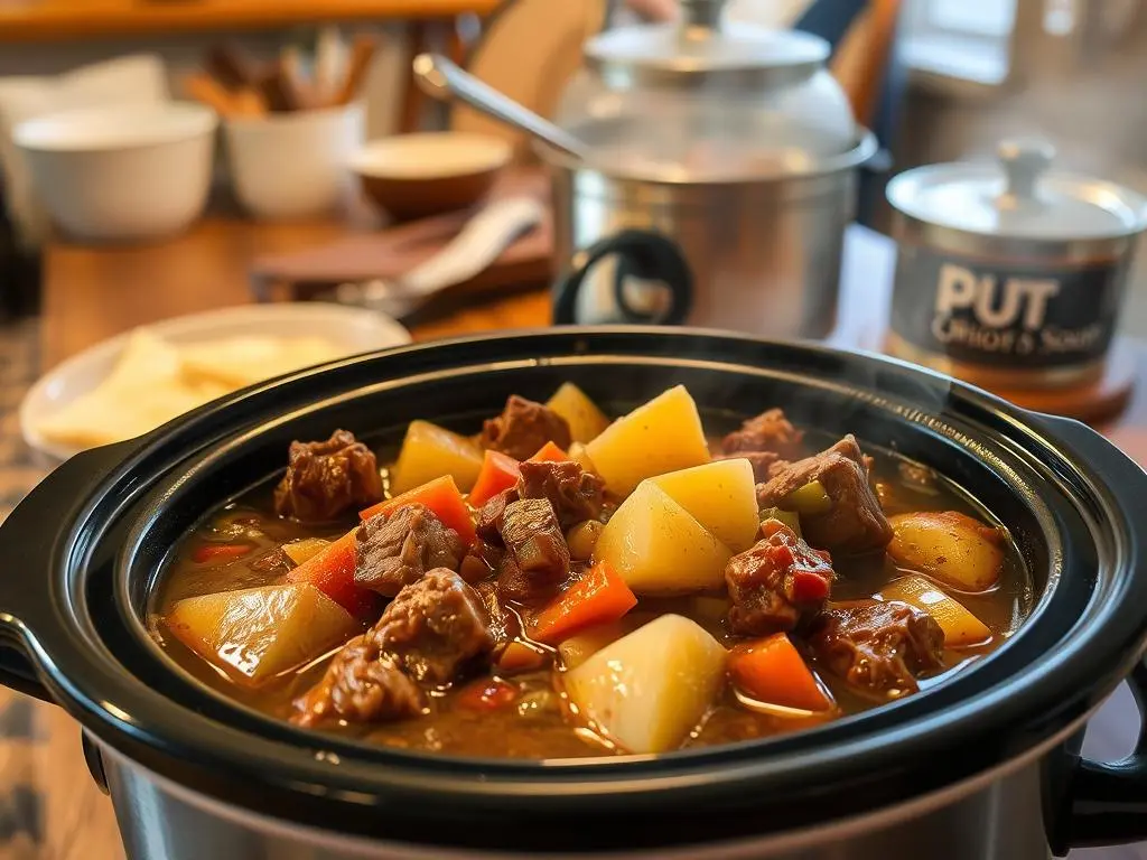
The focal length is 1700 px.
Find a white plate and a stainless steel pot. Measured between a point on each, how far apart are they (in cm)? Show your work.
White plate: at (202, 329), depth ≈ 117.6 cm
Stainless steel pot: at (718, 245), depth ≈ 104.5 cm
Gap across the image ≈ 34.8 cm
Depth gap = 117.6 - 104.5 = 13.1 cm
Total distance = sqrt(gap across the image^2 + depth gap^2) = sqrt(34.8^2 + 13.1^2) = 37.2 cm
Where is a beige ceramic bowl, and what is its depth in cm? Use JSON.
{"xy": [429, 171], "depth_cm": 148.7}
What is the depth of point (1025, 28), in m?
1.922
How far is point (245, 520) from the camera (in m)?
0.806
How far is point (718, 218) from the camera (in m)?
1.037
